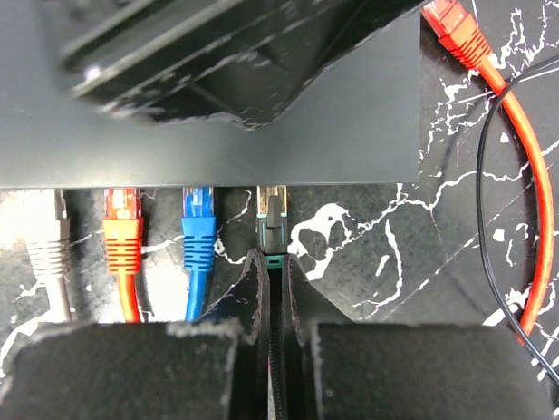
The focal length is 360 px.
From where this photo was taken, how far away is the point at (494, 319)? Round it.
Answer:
18 cm, roughly.
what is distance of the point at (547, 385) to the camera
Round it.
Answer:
3 cm from the camera.
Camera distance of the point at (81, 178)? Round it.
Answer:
Maybe 12 cm.
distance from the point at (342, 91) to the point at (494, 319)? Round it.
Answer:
I get 14 cm.
